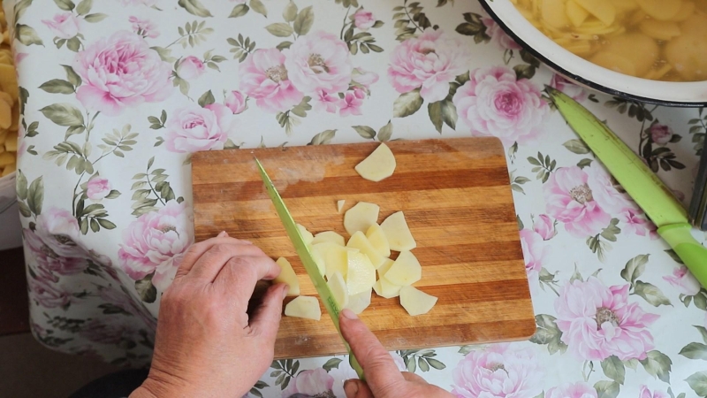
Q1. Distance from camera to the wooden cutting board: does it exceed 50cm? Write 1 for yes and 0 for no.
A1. 1

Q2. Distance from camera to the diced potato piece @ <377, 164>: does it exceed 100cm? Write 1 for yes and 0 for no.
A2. 0

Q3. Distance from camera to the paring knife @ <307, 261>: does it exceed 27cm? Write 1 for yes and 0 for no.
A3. 1

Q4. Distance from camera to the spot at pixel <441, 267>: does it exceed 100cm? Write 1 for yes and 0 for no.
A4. 0

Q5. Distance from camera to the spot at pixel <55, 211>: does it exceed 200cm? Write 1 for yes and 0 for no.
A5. 0

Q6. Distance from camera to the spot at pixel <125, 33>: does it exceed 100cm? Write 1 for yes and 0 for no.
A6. 0

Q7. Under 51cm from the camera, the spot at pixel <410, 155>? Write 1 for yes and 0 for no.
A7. 0

